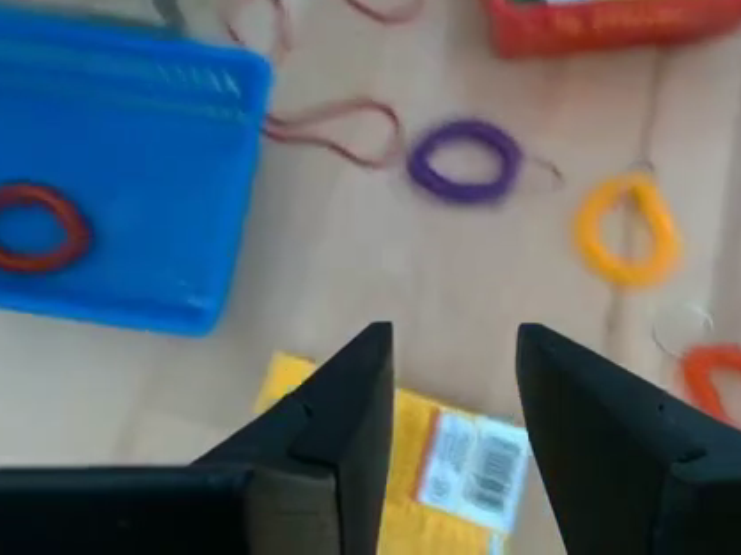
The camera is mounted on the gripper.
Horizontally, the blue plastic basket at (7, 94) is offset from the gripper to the left.
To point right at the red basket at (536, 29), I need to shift 50 millimeters right and 57 millimeters up.
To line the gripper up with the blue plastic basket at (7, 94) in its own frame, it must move 29 millimeters up.
